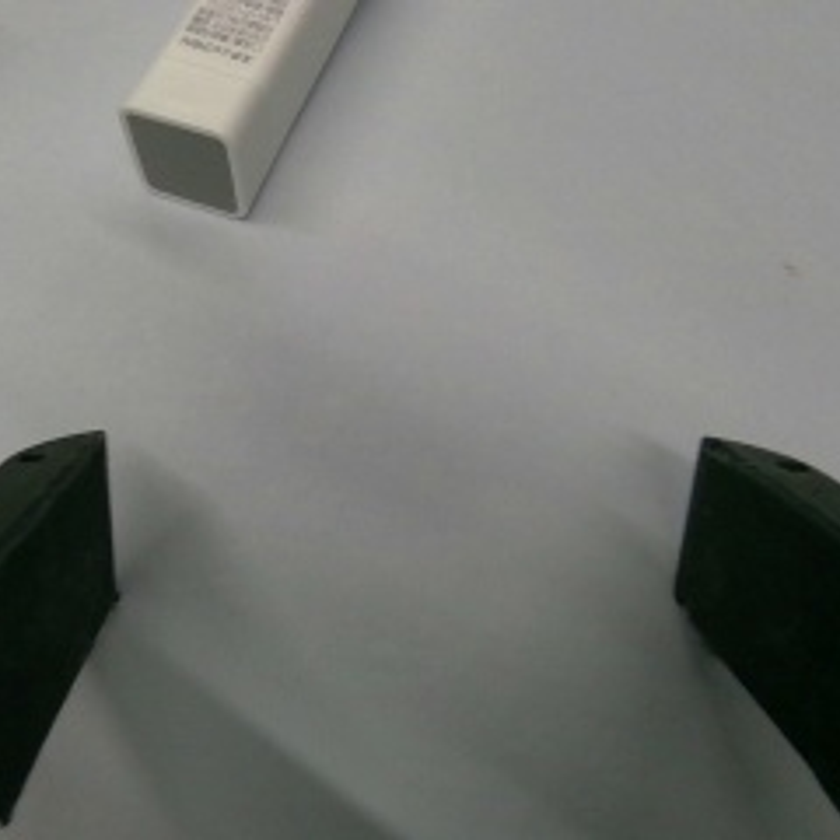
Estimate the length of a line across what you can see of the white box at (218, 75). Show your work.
Actual size ≈ 2.4 cm
Opposite edges: (166, 48), (299, 118)
Size in the image = √((299 - 166)² + (118 - 48)²) = 150 px
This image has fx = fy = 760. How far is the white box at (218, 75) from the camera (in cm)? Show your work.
Distance = focal length × actual size / size in the image = 760 × 2.4 / 150 = 12.2 cm
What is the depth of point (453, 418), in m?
0.113
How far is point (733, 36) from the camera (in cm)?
14.6
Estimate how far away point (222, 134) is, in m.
0.111
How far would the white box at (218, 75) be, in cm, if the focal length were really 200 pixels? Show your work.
Distance = focal length × actual size / size in the image = 200 × 2.4 / 150 = 3.2 cm
